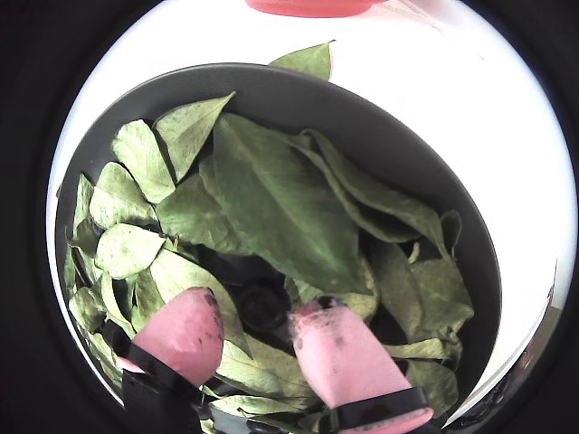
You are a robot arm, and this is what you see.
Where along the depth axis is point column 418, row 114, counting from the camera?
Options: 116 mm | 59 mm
116 mm
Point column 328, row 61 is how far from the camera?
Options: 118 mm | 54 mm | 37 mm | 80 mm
118 mm
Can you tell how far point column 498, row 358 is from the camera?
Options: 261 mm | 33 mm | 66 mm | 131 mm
131 mm
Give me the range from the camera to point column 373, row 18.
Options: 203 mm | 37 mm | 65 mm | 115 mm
115 mm
